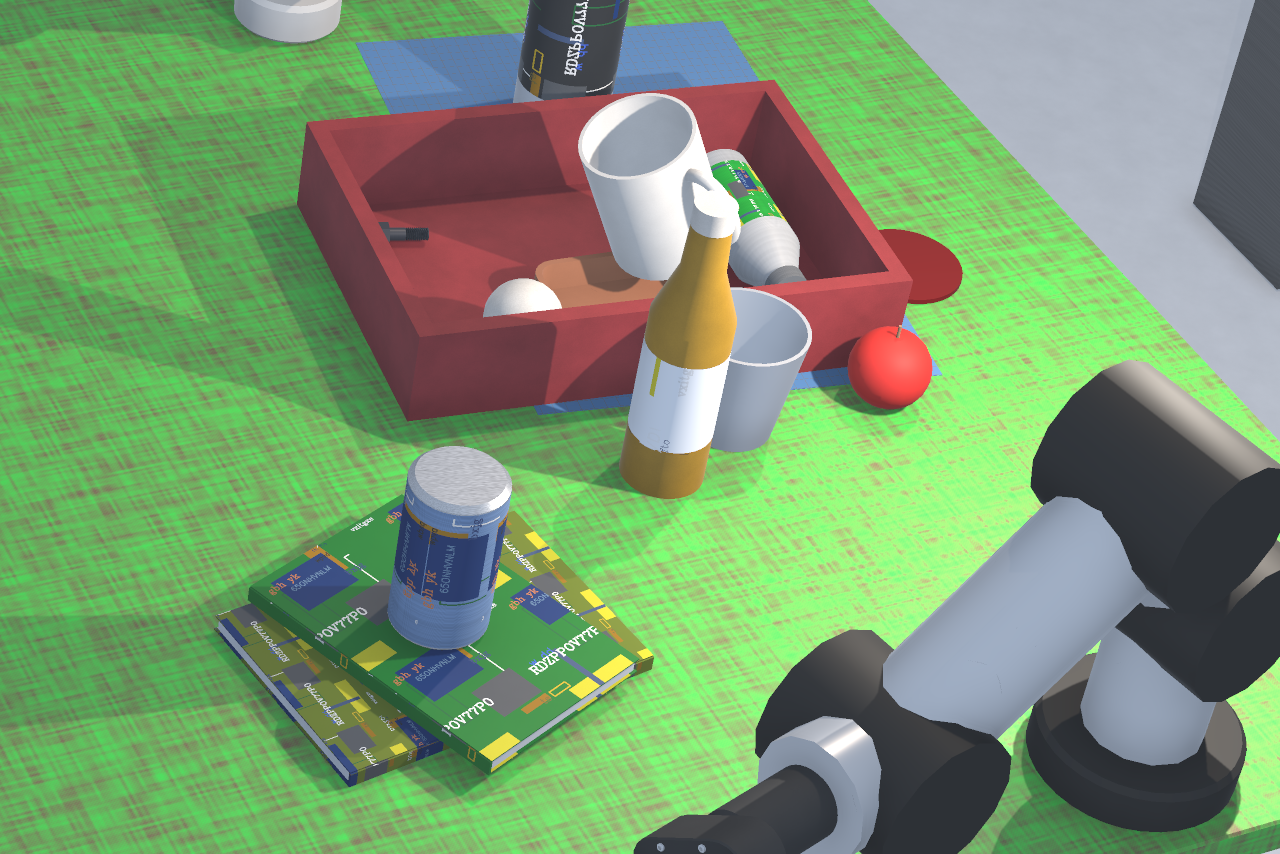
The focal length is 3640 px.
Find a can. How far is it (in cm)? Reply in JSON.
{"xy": [449, 547], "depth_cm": 227.5}
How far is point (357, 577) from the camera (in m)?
2.38
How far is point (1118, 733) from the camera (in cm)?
233.2
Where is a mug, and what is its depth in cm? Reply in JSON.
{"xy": [646, 179], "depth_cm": 258.3}
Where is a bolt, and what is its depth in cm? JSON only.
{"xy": [404, 233], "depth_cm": 269.6}
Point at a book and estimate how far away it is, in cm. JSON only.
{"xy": [451, 688], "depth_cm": 230.9}
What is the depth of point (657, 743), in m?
2.33
